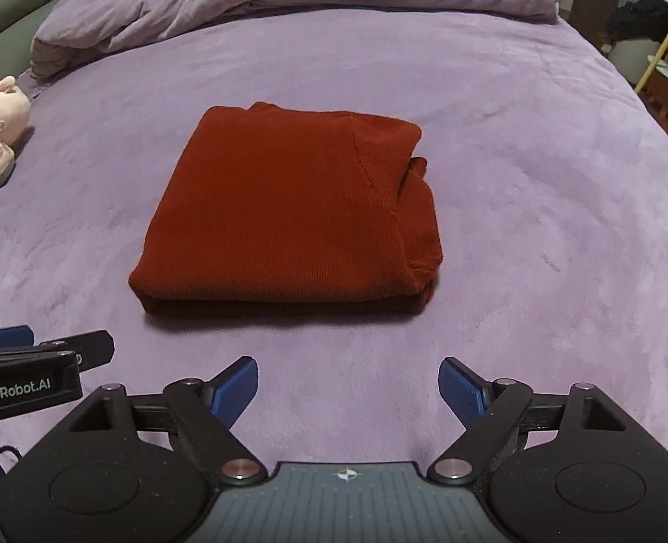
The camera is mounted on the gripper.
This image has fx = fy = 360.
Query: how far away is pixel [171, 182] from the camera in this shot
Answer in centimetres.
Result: 29.9 centimetres
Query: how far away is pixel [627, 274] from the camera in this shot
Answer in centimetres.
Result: 23.5 centimetres
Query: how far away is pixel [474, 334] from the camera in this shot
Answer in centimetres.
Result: 22.7 centimetres
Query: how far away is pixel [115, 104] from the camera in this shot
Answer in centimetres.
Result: 54.2 centimetres
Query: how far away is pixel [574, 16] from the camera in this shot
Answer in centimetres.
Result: 217.5 centimetres
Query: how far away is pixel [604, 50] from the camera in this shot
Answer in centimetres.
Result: 163.4 centimetres
